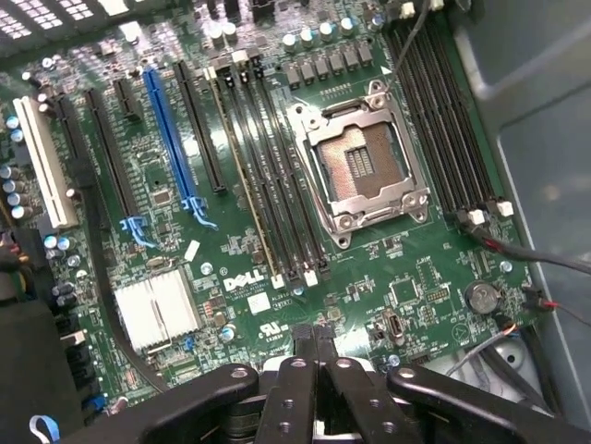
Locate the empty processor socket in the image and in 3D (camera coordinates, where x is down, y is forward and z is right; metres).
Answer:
[361, 166], at (-0.041, 0.248, 0.046)

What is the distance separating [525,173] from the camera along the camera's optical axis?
0.23 m

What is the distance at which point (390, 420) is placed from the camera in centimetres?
7.8

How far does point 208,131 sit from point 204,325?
0.13 m

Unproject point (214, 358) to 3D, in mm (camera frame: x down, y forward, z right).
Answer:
(88, 243, -53)

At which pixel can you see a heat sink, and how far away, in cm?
(156, 311), 23.2 cm

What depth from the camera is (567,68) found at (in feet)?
0.59

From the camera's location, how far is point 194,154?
0.25 metres

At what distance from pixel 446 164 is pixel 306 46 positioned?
126 mm

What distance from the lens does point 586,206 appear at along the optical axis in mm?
195

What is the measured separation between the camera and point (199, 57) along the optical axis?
0.25m

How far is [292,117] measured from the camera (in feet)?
0.81

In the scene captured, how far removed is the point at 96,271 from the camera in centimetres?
23.2

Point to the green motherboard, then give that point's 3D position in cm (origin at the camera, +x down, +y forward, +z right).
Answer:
[397, 277], at (3.5, 24.9, 7.0)

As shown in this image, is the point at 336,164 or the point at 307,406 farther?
the point at 336,164

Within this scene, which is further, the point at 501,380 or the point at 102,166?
the point at 501,380

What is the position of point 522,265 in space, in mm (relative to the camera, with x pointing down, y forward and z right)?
(27, 253, 160)

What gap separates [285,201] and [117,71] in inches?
5.71

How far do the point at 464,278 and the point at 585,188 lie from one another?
0.295ft

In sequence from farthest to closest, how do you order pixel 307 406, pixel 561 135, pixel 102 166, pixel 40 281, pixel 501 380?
pixel 501 380 → pixel 102 166 → pixel 40 281 → pixel 561 135 → pixel 307 406
